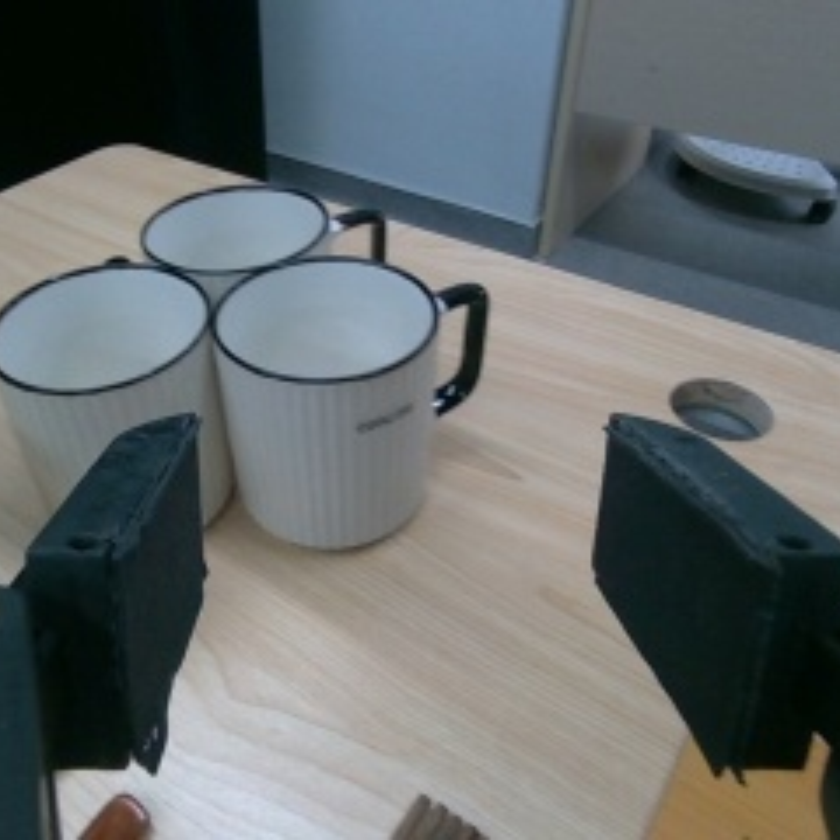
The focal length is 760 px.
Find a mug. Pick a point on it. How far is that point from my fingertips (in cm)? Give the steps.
Where the fingertips would meet: pixel (397, 464), depth: about 11.2 cm
Mug: pixel (337, 400), depth: about 26.4 cm
Forward = object depth - fingertip depth = 26.4 - 11.2 = 15.2 cm
Right of the fingertips: about -0.9 cm
Down from the fingertips: about -1.3 cm
Distance = sqrt(forward^2 + right^2 + down^2) = sqrt(15.2^2 + (-0.9)^2 + (-1.3)^2) = 15.3 cm
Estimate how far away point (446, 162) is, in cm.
166.1
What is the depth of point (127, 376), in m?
0.347
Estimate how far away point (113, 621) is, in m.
0.070
